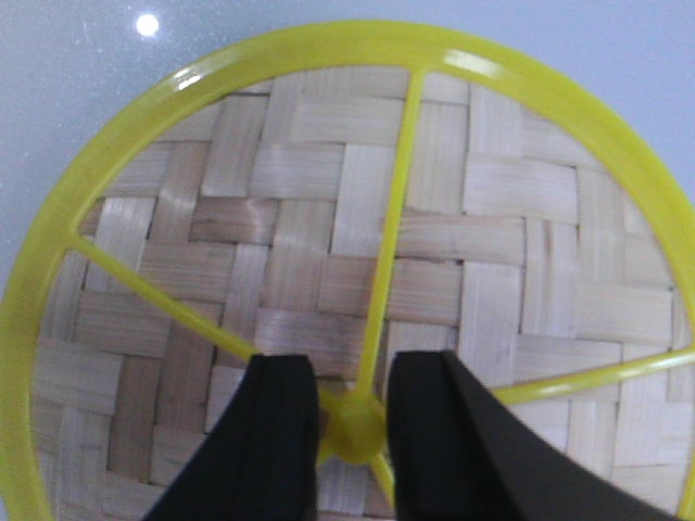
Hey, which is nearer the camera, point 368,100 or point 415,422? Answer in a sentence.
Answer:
In the depth comparison of point 368,100 and point 415,422, the closer one is point 415,422.
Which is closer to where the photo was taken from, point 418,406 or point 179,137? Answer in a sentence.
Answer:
Measured from the camera, the closer of point 418,406 and point 179,137 is point 418,406.
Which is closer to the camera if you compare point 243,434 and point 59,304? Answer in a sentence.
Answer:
Of point 243,434 and point 59,304, the shallower in depth is point 243,434.
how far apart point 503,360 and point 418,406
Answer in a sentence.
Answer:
The segment joining point 503,360 and point 418,406 has a length of 2.1 inches.
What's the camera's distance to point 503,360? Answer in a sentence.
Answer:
Relative to the camera, point 503,360 sits at a depth of 5.5 inches.
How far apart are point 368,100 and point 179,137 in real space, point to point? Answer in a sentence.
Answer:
In the real scene, point 368,100 and point 179,137 are separated by 2.2 inches, point to point.
